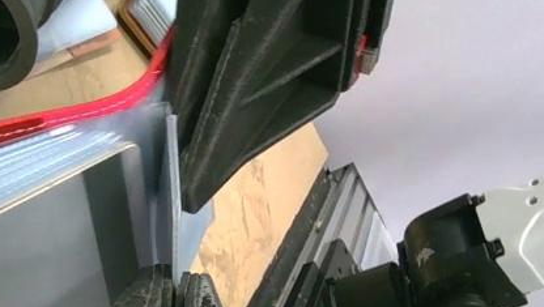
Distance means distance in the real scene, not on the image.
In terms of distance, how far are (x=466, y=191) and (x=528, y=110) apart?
12.0 centimetres

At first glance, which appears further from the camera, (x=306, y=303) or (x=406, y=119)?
(x=406, y=119)

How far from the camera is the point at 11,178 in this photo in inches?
5.23

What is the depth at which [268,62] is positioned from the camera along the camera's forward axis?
0.18 metres

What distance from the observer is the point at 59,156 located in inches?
5.63

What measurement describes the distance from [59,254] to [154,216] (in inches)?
1.38

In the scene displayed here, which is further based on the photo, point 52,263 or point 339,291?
point 339,291

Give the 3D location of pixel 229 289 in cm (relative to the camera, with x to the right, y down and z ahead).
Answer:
(-3.0, 9.2, 37.5)

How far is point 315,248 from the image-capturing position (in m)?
0.54

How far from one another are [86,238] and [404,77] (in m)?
0.60

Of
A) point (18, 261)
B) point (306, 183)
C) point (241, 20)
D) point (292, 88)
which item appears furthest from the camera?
point (306, 183)

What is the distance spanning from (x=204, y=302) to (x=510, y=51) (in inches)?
25.13

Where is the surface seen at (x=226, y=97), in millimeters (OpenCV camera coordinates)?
(-14, -17, 172)

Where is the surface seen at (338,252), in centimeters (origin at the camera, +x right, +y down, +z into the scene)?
(6.2, 9.7, 55.3)

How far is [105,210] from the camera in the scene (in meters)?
0.15

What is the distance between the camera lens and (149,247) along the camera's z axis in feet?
0.57

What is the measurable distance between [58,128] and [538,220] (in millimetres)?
348

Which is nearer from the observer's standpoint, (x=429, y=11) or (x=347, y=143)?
(x=429, y=11)

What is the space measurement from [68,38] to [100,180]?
0.19m

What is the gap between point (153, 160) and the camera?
16.6cm

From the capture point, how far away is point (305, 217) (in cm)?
55.4

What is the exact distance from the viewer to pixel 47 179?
13.7cm

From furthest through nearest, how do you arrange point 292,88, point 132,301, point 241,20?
point 292,88
point 241,20
point 132,301
